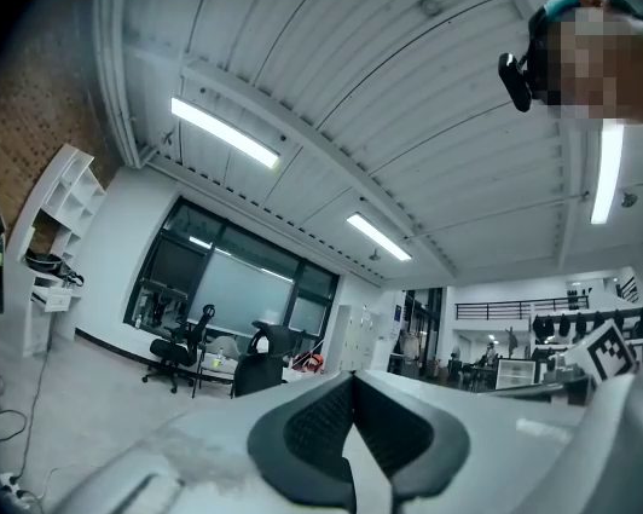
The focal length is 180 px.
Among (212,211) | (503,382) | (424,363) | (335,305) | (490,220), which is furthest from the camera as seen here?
(424,363)

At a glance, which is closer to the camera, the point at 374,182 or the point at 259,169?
the point at 374,182

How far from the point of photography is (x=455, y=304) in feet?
16.630

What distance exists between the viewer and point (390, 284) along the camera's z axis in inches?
164.00

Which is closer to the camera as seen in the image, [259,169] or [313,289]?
[259,169]

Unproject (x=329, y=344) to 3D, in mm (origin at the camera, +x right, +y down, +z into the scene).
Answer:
(126, 1708, 3329)

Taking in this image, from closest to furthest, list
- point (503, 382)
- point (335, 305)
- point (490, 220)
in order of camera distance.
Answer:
point (503, 382), point (490, 220), point (335, 305)

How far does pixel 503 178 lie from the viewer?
47.43 inches

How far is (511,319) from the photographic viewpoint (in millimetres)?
3482

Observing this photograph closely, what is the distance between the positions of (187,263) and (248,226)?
1191 mm

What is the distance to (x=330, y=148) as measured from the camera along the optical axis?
1.645 metres

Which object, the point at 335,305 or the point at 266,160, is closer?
the point at 266,160

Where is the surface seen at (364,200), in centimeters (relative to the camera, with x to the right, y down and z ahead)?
(53.6, -73.9, 226.5)

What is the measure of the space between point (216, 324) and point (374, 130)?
337.2 cm

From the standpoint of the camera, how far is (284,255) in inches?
145.47

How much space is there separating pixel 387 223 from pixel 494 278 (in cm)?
221.2

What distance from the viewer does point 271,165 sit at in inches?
66.37

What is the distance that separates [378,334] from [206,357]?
10.450ft

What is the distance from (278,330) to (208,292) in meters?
2.583

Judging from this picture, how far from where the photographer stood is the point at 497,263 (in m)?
2.272

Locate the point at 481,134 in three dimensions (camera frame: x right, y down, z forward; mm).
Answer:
(1248, -1056, 1021)

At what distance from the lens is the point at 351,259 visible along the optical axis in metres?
3.940

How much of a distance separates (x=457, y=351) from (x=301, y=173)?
21.760ft
